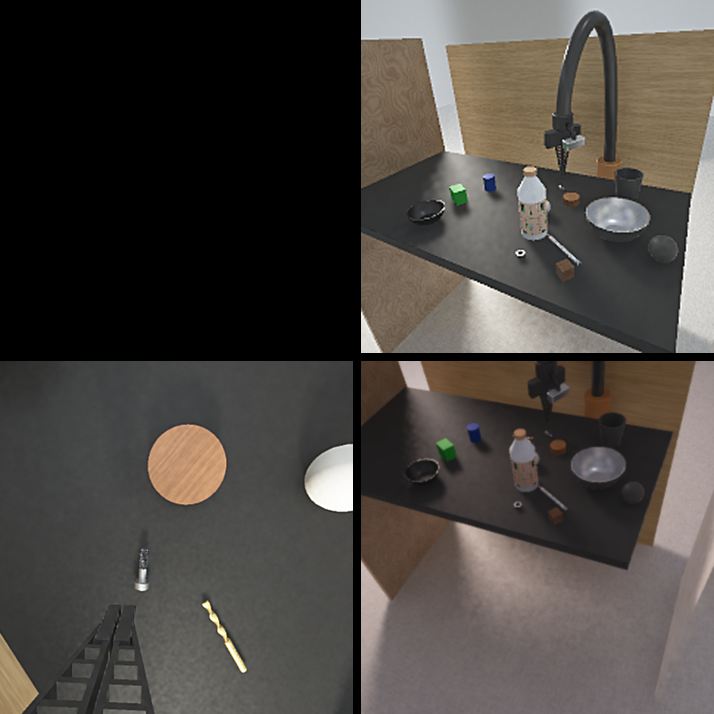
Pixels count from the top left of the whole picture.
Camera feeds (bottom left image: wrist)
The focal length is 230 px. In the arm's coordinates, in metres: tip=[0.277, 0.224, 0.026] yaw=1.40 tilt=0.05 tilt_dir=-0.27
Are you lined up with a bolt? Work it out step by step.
Bolt: pixel (142, 581)
Spot straight below the gripper: (131, 578)
Gap right in the image: about 0.009 m
Gap up in the image: about 0.002 m
Image right, in the arm's axes = (cos(yaw), sin(yaw)) = (cos(1.40), sin(1.40)) = (0.170, 0.985)
Image up, in the arm's axes = (-sin(yaw), cos(yaw)) = (-0.985, 0.170)
Move = gap right * image right + gap up * image up = 0.009 * (0.170, 0.985) + 0.002 * (-0.985, 0.170) = (0.000, 0.009) m
Target = tip + move = (0.277, 0.224) + (0.000, 0.009) = (0.277, 0.233) m
Length of the move = sqrt(0.000^2 + 0.009^2) = 0.009 m
Lined up (within 0.02 m)? 0.009 < 0.02, so yes
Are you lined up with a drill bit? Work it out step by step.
Drill bit: pixel (225, 638)
Spot straight below the gripper: (131, 578)
Gap right in the image: about 0.075 m
Gap up in the image: about -0.044 m
Image right, in the arm's axes = (cos(yaw), sin(yaw)) = (cos(1.40), sin(1.40)) = (0.170, 0.985)
Image up, in the arm's axes = (-sin(yaw), cos(yaw)) = (-0.985, 0.170)
Move = gap right * image right + gap up * image up = 0.075 * (0.170, 0.985) + (-0.044) * (-0.985, 0.170) = (0.056, 0.066) m
Target = tip + move = (0.277, 0.224) + (0.056, 0.066) = (0.333, 0.290) m
Length of the move = sqrt(0.056^2 + 0.066^2) = 0.087 m
Lined up (within 0.02 m)? 0.087 >= 0.02, so no
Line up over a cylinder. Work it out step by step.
Cylinder: pixel (187, 464)
Spot straight below the gripper: (131, 578)
Gap right in the image: about 0.036 m
Gap up in the image: about 0.084 m
Image right, in the arm's axes = (cos(yaw), sin(yaw)) = (cos(1.40), sin(1.40)) = (0.170, 0.985)
Image up, in the arm's axes = (-sin(yaw), cos(yaw)) = (-0.985, 0.170)
Move = gap right * image right + gap up * image up = 0.036 * (0.170, 0.985) + 0.084 * (-0.985, 0.170) = (-0.077, 0.050) m
Target = tip + move = (0.277, 0.224) + (-0.077, 0.050) = (0.200, 0.274) m
Length of the move = sqrt((-0.077)^2 + 0.050^2) = 0.092 m
Lined up before moving (within 0.02 m)? 0.092 >= 0.02, so no
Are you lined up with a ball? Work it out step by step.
Ball: pixel (347, 478)
Spot straight below the gripper: (131, 578)
Gap right in the image: about 0.121 m
Gap up in the image: about 0.079 m
Image right, in the arm's axes = (cos(yaw), sin(yaw)) = (cos(1.40), sin(1.40)) = (0.170, 0.985)
Image up, in the arm's axes = (-sin(yaw), cos(yaw)) = (-0.985, 0.170)
Move = gap right * image right + gap up * image up = 0.121 * (0.170, 0.985) + 0.079 * (-0.985, 0.170) = (-0.057, 0.133) m
Target = tip + move = (0.277, 0.224) + (-0.057, 0.133) = (0.220, 0.357) m
Length of the move = sqrt((-0.057)^2 + 0.133^2) = 0.145 m
Lined up (within 0.02 m)? 0.145 >= 0.02, so no
